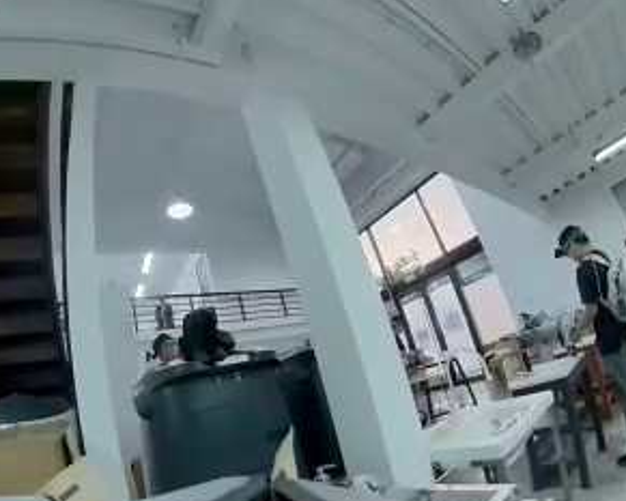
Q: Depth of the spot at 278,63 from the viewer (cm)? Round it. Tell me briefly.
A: The distance between the lens and the spot at 278,63 is 185 cm.
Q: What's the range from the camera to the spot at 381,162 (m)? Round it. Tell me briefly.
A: Seen from the camera, the spot at 381,162 lies at a depth of 6.94 m.
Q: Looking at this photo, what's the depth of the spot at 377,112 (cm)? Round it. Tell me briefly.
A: The distance between the lens and the spot at 377,112 is 246 cm.
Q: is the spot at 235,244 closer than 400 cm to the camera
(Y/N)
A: N
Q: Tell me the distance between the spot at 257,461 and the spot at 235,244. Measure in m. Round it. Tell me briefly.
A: Straight-line distance, the spot at 257,461 to the spot at 235,244: 6.58 m.
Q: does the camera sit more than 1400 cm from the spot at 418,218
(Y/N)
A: N
